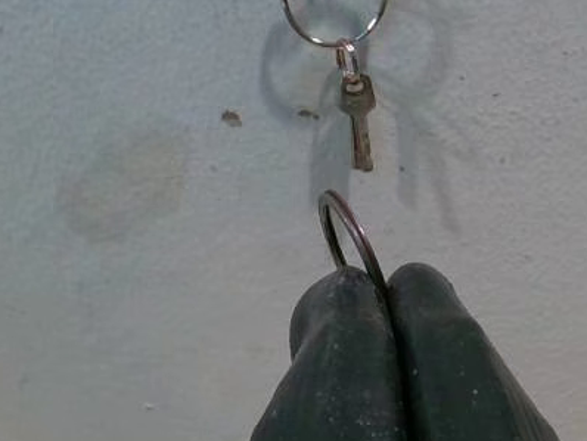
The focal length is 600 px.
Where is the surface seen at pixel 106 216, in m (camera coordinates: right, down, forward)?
(-0.088, -0.002, 0.290)

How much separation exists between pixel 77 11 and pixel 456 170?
0.552ft

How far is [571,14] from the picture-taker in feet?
0.72

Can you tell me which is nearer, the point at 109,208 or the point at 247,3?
the point at 247,3

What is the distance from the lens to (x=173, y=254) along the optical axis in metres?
0.29

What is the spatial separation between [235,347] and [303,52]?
0.491 feet

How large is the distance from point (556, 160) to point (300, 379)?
8.18 inches

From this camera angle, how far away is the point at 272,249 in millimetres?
280

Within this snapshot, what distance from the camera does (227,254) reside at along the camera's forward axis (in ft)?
0.94

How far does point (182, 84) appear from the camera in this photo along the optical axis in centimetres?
25.8

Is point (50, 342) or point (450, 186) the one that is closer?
point (450, 186)

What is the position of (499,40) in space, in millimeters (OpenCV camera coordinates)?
(78, -69, 227)

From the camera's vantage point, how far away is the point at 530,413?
0.206 ft

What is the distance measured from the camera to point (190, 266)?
292mm

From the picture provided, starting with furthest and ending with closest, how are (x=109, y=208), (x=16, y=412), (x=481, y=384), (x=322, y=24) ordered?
(x=16, y=412), (x=109, y=208), (x=322, y=24), (x=481, y=384)

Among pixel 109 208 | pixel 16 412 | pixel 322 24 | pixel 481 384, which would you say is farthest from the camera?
pixel 16 412

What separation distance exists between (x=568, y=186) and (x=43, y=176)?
0.771 feet

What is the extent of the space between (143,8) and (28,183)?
0.338 ft

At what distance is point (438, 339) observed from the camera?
0.07m

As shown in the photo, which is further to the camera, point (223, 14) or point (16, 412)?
point (16, 412)

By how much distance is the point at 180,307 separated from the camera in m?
0.30

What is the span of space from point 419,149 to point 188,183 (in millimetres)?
104

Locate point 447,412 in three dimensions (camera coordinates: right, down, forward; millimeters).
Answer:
(16, 20, 61)
